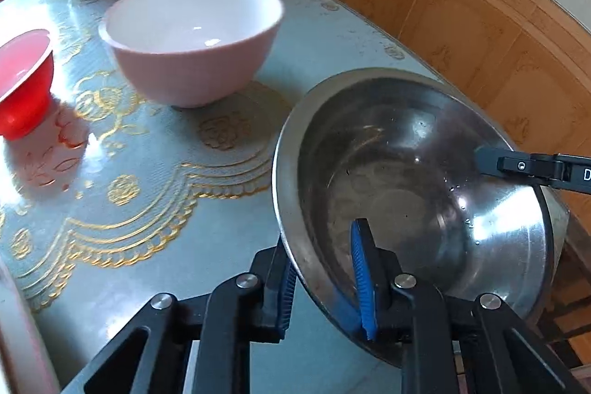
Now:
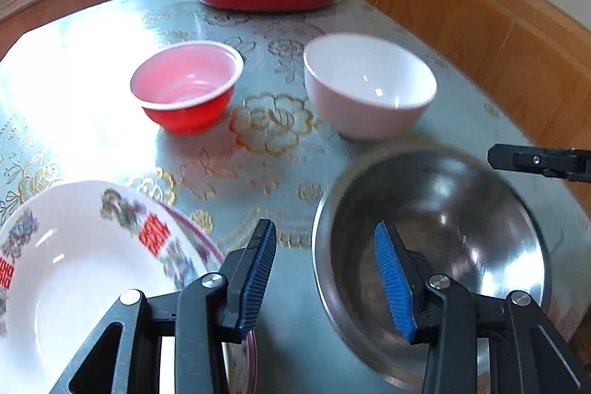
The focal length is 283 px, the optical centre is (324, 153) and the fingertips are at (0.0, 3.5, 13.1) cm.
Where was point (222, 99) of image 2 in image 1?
[34, 90]
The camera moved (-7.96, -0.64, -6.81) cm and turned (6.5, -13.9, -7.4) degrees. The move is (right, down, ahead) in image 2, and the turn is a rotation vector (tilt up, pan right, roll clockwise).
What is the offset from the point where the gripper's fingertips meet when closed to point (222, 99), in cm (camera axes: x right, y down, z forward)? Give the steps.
Match in image 1: (34, 90)
Lens distortion: too large to triangulate
Depth ≈ 23.5 cm
Right of the camera ≈ -9.0 cm
Down from the camera ≈ -4.8 cm
Offset = (right, down, depth) - fingertips = (-9.0, -4.8, 23.5) - (0.0, 3.5, 13.1) = (-9.0, -8.3, 10.4) cm
Between the fingers? no
